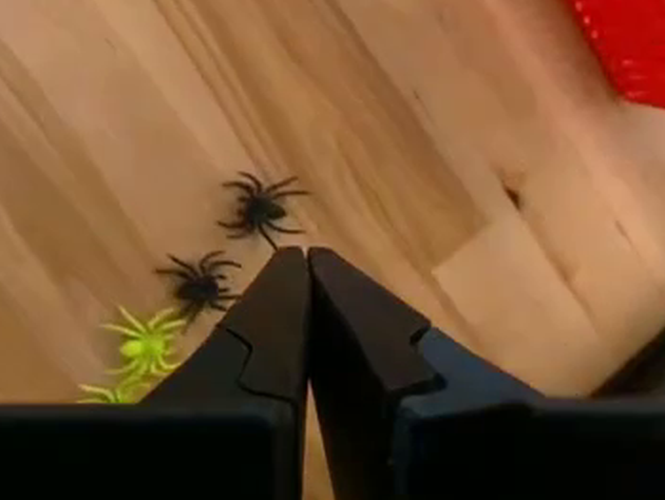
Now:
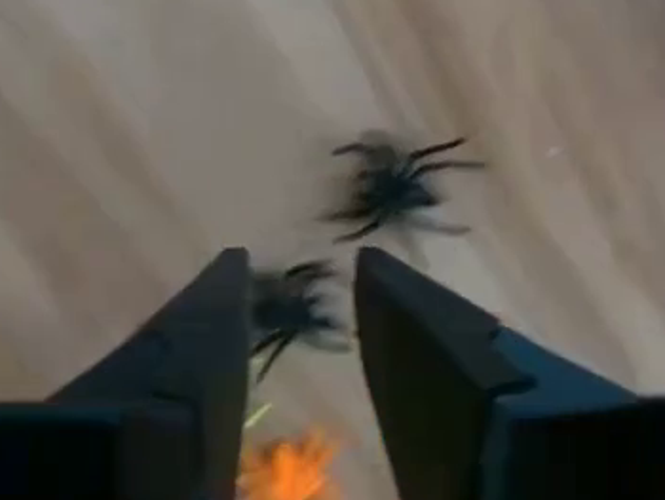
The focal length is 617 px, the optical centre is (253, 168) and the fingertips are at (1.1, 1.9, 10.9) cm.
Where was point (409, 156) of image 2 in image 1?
[268, 188]
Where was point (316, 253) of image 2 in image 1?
[216, 247]
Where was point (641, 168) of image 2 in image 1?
[401, 193]
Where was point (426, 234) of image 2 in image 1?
[280, 234]
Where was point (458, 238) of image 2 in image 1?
[297, 236]
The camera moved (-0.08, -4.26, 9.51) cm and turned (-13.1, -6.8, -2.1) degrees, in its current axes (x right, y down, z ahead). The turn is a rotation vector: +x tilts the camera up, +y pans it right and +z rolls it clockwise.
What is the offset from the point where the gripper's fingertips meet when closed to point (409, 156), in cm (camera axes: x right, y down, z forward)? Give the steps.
Same point in image 1: (268, 188)
Lens distortion: small
Corrected for the turn = (268, 188) rotated by (13.1, 6.8, 2.1) degrees = (345, 47)
Disparity in y = 47 - 156 = -109 px
Pixels from centre = 47 - 168 = -121 px
Depth = (focal length × move down - pixels from centre × move ahead) / disparity = (617 × (-4.26) - (-121) × 9.51) / (-109) = (-2628.42 - (-1150.71)) / (-109) = -1477.71 / (-109) = 13.6 cm
Right of the camera = (x - centre x) × depth / focal length = (409 - 253) × 13.6 / 617 = 3.4 cm
Down from the camera = (y - centre y) × depth / focal length = (156 - 168) × 13.6 / 617 = -0.3 cm
Offset = (right, down, depth) - fingertips = (3.4, -0.3, 13.6) - (1.1, 1.9, 10.9) = (2.3, -2.2, 2.7) cm
Between the fingers? no
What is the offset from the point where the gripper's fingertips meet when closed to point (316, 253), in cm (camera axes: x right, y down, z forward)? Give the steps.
Same point in image 1: (216, 247)
Lens distortion: small
Corrected for the turn = (216, 247) rotated by (13.1, 6.8, 2.1) degrees = (289, 105)
Disparity in y = 105 - 253 = -148 px
Pixels from centre = 105 - 168 = -63 px
Depth = (focal length × move down - pixels from centre × move ahead) / disparity = (617 × (-4.26) - (-63) × 9.51) / (-148) = (-2628.42 - (-599.13)) / (-148) = -2029.29 / (-148) = 13.7 cm
Right of the camera = (x - centre x) × depth / focal length = (316 - 253) × 13.7 / 617 = 1.4 cm
Down from the camera = (y - centre y) × depth / focal length = (253 - 168) × 13.7 / 617 = 1.9 cm
Offset = (right, down, depth) - fingertips = (1.4, 1.9, 13.7) - (1.1, 1.9, 10.9) = (0.3, 0.0, 2.8) cm
Between the fingers? no
